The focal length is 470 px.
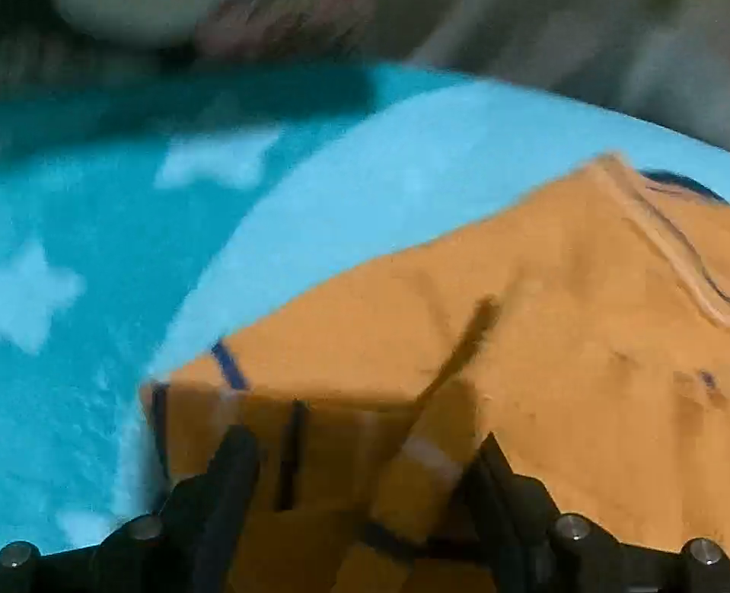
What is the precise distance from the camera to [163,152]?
0.565ft

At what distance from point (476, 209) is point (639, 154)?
4.10 inches

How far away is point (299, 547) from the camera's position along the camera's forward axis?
98mm

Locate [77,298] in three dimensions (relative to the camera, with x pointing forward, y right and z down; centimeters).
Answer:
(14.5, -10.2, 0.0)

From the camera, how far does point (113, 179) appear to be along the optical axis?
166 millimetres

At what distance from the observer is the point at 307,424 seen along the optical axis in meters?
0.122

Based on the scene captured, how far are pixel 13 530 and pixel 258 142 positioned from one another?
0.562 feet

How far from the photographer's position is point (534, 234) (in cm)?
15.2

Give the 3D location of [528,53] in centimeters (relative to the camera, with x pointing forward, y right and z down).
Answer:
(24.9, 10.1, -15.0)

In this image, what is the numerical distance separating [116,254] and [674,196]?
23.6cm

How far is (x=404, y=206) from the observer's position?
0.552ft

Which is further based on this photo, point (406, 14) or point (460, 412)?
point (406, 14)

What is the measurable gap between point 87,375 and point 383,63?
0.182 m

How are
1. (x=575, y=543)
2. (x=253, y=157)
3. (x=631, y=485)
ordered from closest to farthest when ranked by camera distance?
(x=575, y=543)
(x=631, y=485)
(x=253, y=157)

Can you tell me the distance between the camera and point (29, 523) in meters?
0.111

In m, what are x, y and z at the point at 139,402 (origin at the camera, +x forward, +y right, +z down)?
(0.132, -0.070, 0.033)

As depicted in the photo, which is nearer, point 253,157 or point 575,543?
point 575,543

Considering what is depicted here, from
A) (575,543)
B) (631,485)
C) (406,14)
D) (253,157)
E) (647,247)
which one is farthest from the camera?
(406,14)

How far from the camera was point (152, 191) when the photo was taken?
0.164 meters

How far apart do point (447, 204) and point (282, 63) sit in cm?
10.4

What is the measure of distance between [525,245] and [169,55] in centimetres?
16.4

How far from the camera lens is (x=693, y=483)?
0.334 ft

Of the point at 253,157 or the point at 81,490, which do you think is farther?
the point at 253,157
